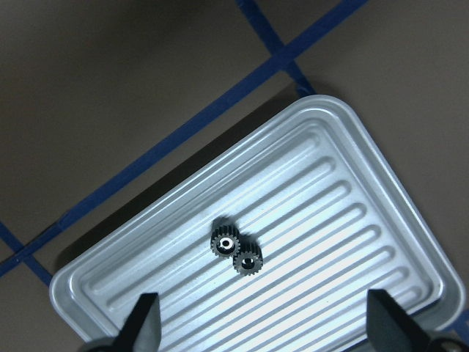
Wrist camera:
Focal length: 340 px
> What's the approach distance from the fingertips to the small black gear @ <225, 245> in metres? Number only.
0.08
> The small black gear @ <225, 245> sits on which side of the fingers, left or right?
left
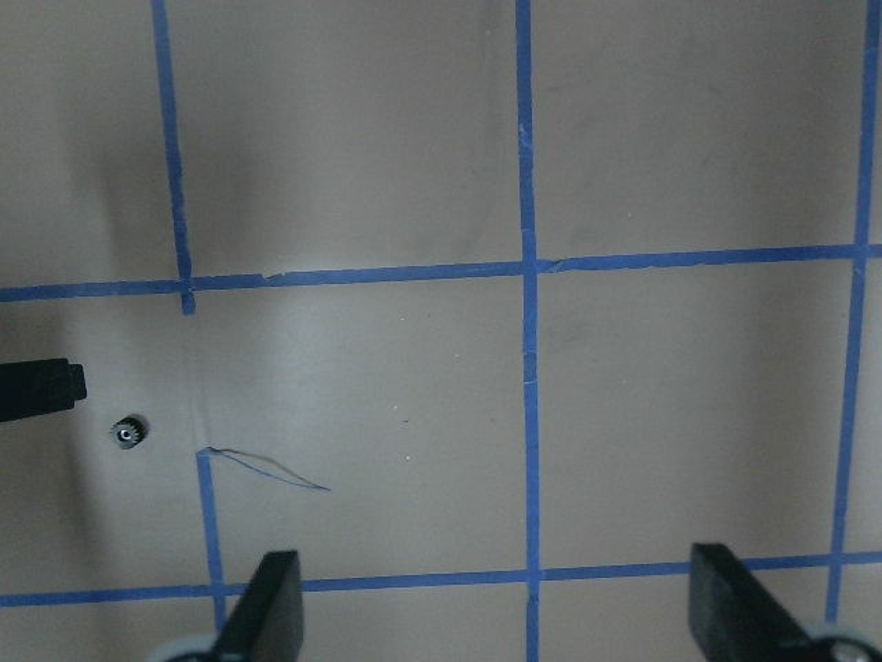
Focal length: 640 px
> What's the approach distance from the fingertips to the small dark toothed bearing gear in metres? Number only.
0.30
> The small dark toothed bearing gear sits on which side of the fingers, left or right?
left
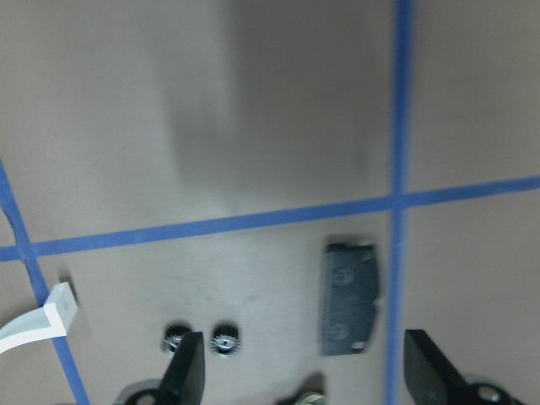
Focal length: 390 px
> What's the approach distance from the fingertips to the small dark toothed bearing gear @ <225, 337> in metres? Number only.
0.11
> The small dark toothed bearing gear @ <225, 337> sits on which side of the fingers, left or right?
left
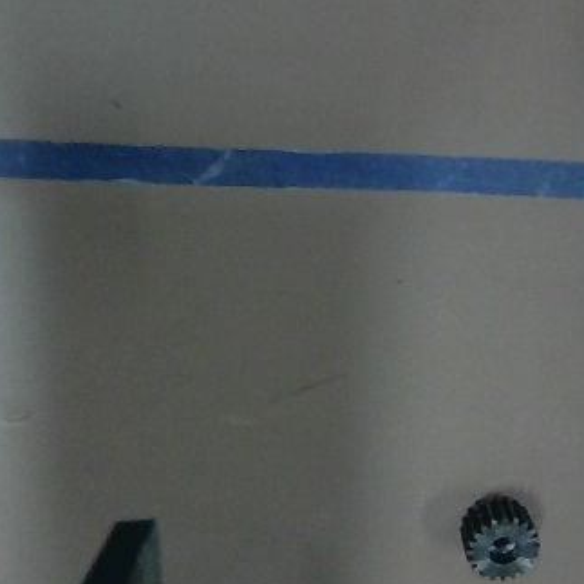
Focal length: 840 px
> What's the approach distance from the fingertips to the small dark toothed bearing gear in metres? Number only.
0.08
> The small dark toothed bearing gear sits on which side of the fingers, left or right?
right
